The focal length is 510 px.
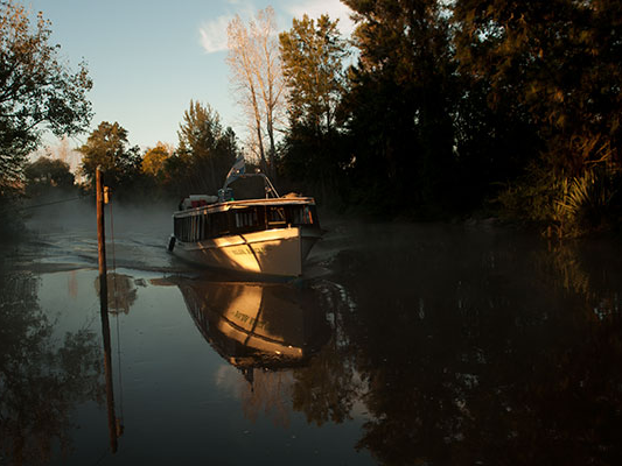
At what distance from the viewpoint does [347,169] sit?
45851 millimetres

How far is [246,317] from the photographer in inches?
446

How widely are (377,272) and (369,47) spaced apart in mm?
28532

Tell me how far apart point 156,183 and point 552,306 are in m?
72.1

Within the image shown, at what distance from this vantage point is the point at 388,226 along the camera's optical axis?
37.9m

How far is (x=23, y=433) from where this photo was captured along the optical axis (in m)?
5.60

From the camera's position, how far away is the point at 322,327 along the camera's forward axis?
32.7 feet

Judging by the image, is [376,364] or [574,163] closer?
[376,364]

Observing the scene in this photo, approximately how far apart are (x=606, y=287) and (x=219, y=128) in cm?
6620

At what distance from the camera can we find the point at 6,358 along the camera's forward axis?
835 cm

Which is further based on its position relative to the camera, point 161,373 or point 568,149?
point 568,149

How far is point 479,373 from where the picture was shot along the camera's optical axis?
22.8 feet

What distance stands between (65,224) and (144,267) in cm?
4146

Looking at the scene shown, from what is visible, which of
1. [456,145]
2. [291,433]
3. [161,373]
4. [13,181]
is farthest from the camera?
[456,145]

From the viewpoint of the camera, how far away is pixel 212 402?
6.40 meters

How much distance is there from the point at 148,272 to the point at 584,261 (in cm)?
1522

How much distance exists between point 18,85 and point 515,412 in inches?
1018

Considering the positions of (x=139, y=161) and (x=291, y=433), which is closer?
(x=291, y=433)

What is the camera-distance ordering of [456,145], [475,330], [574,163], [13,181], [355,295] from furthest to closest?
[456,145] > [13,181] > [574,163] > [355,295] > [475,330]

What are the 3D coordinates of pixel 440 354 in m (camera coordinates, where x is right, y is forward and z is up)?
(1.96, 7.83, -1.84)

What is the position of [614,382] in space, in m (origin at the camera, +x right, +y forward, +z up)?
(3.71, 6.39, -1.83)

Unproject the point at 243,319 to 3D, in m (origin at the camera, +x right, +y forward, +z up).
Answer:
(-1.47, 11.09, -1.88)

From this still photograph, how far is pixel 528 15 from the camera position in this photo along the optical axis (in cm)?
2020
